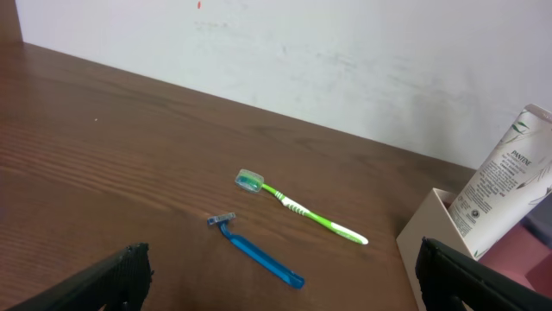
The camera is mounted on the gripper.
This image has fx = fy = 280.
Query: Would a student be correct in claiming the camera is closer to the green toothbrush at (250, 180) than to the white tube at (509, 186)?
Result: no
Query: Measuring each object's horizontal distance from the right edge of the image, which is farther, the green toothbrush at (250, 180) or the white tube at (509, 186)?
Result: the green toothbrush
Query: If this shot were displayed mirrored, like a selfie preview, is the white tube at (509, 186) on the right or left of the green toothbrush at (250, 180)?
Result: left
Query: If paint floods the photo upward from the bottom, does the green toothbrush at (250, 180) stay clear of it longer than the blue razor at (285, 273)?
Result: yes
